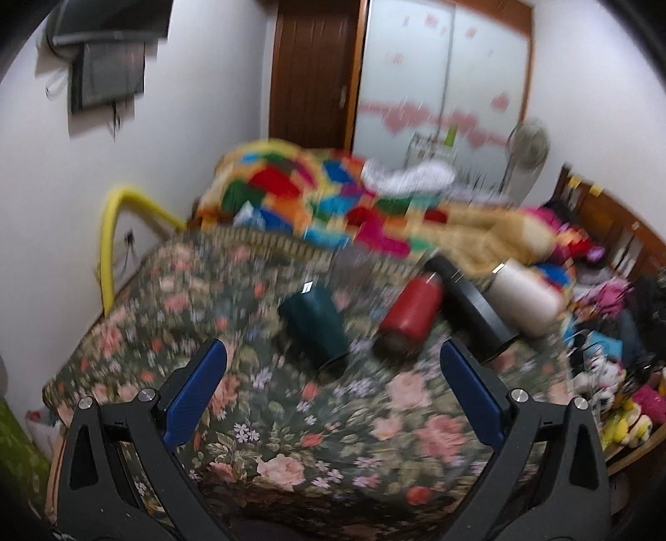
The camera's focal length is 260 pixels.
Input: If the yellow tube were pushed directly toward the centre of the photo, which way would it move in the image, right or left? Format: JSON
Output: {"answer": "right"}
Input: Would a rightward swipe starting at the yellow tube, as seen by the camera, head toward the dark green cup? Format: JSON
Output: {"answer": "yes"}
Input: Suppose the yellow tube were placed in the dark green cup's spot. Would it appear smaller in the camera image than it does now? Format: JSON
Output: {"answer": "no"}
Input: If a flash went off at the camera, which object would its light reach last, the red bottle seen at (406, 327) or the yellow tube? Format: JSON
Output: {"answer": "the yellow tube"}
